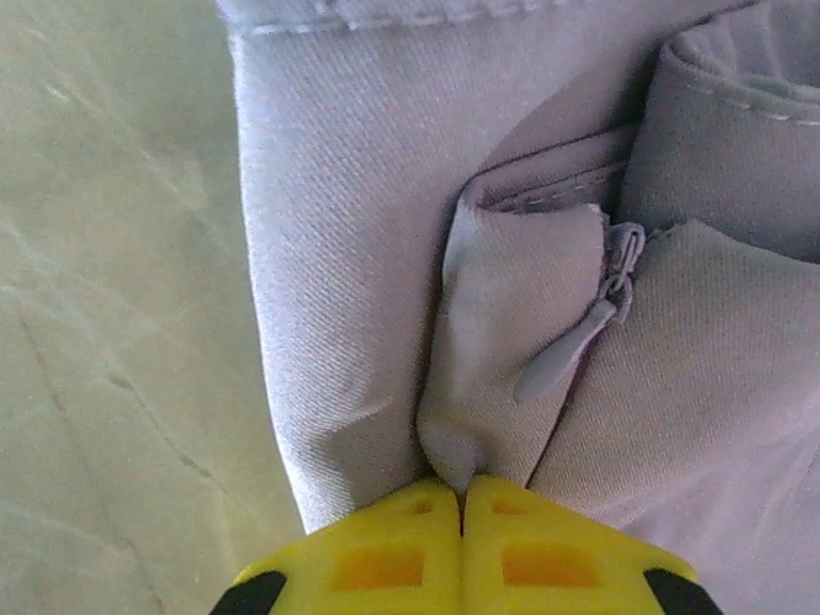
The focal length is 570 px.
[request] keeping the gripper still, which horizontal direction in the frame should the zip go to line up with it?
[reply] Left.
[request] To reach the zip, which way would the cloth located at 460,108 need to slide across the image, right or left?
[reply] Right.
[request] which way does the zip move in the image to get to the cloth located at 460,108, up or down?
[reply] Up.
